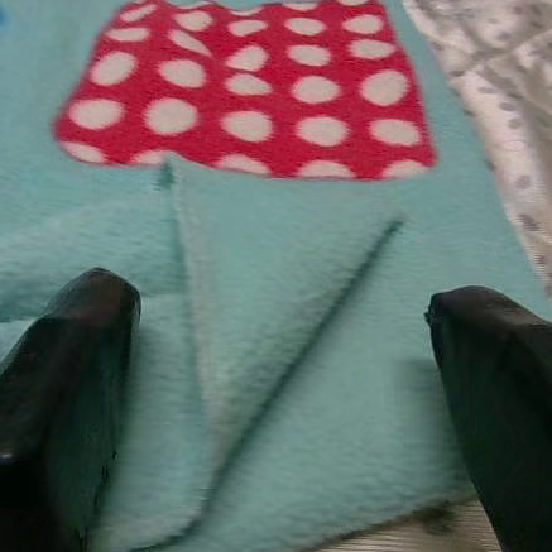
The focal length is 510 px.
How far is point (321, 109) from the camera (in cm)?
20.2
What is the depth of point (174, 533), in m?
0.088
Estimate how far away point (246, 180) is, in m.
0.166
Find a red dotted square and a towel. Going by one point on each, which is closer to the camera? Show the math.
Red dotted square: pixel (284, 90), depth ≈ 21.0 cm
Towel: pixel (287, 422), depth ≈ 10.6 cm
Compare the depths: 10.6 < 21.0
Closer to the camera: towel
